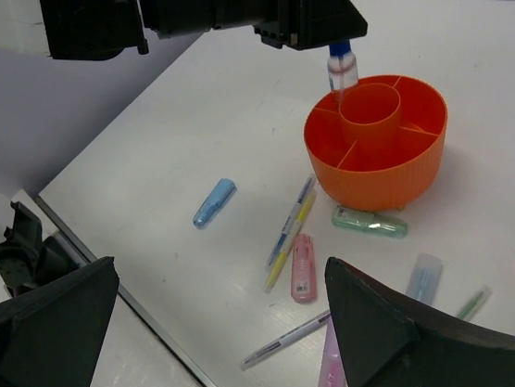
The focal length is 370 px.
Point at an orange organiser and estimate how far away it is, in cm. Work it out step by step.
Pixel: (375, 146)
Edge pixels: (306, 142), (444, 142)
Size in pixels = 444 - 306 = 138 px
Real size ≈ 14.4 cm
Depth = focal length × real size / size in pixels = 370 × 14.4 / 138 = 38.6 cm
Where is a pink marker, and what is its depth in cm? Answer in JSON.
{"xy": [303, 260], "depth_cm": 43.1}
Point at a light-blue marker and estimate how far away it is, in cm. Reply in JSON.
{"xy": [282, 237], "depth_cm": 46.7}
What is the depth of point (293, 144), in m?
0.550
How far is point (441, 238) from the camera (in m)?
0.396
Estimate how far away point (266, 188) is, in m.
0.523
